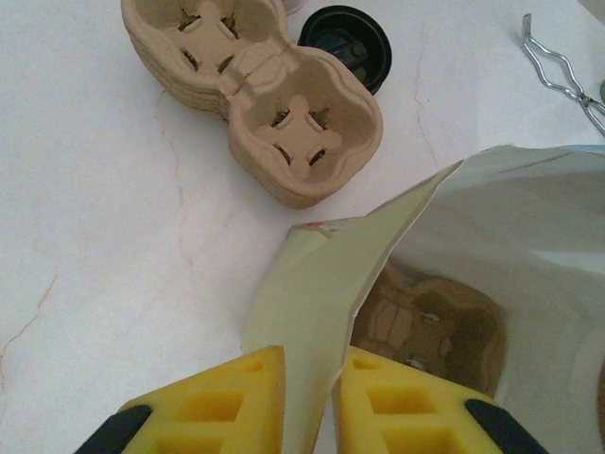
If you measured straight from point (75, 187) to the black lid @ (345, 43) with a ruler, what would you get (centimeters)? Tell me briefly. The distance separating point (75, 187) and the black lid @ (345, 43) is roughly 28.1 centimeters.
If you measured straight from point (196, 159) to point (235, 179) with a ruler, what would you get (centimeters)? Tell me briefly. The distance separating point (196, 159) and point (235, 179) is roughly 4.0 centimeters.
If you measured straight from point (362, 402) to point (458, 72) with a ruler, what would you get (centimeters)? Tell me briefly. The distance separating point (362, 402) and point (458, 72) is roughly 43.8 centimeters.
